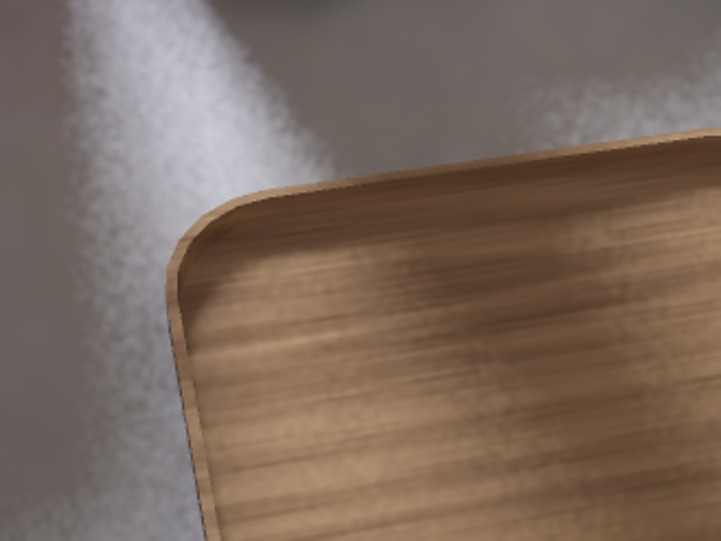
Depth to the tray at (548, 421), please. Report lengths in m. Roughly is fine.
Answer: About 0.40 m.
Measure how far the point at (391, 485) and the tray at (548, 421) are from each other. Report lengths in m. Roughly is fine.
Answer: Straight line: 0.04 m.
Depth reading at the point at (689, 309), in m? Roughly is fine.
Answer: Maybe 0.42 m.
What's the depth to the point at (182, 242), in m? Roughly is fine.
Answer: About 0.42 m from the camera.
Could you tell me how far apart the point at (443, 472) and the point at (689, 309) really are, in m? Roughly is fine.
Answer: 0.07 m or so.
